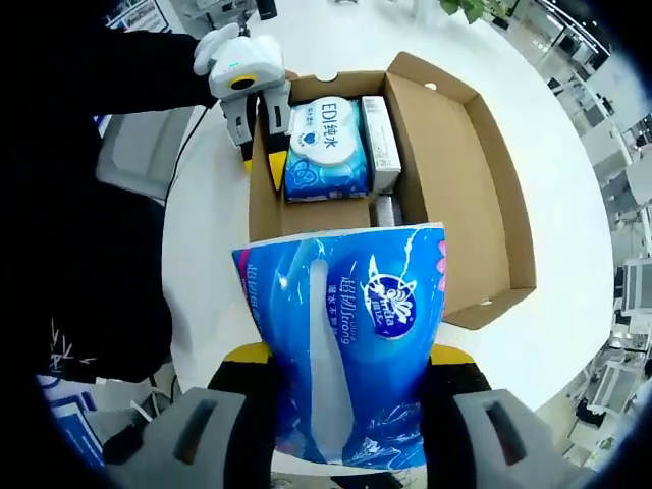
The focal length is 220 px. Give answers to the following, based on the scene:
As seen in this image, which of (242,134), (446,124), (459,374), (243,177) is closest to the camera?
(459,374)

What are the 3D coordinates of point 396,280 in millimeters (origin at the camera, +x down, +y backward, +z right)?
(11, -72, 19)

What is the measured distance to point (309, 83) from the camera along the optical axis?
208 millimetres

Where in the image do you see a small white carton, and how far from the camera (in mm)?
[379,127], 214 mm

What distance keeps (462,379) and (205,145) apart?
0.437m

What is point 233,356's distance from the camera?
0.262ft

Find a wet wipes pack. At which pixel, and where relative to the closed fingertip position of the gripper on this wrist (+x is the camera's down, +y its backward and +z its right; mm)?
(326, 143), offset (-171, -87, -29)

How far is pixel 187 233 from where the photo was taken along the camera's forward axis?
0.875 feet

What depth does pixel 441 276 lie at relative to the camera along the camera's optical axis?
7.6 cm

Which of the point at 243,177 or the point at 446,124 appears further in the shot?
the point at 243,177

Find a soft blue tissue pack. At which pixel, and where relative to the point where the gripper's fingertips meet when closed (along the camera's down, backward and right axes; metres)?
(346, 341), offset (-0.023, 0.057, -0.010)

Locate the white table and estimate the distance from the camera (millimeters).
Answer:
[204,255], 262 millimeters

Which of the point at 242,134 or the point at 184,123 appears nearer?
the point at 242,134

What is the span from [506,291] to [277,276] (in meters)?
0.260

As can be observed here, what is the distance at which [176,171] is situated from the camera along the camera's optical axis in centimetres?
28.4

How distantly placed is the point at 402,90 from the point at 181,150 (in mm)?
387

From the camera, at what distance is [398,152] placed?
0.213 meters

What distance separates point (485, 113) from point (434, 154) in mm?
155

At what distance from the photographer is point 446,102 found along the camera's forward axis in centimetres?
23.2

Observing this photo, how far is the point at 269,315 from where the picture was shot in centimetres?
7.8

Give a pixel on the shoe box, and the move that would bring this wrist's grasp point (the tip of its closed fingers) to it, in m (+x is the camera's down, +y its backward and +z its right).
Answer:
(489, 183), offset (-0.142, -0.100, 0.184)

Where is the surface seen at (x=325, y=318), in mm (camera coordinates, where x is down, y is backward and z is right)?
(24, -73, -6)
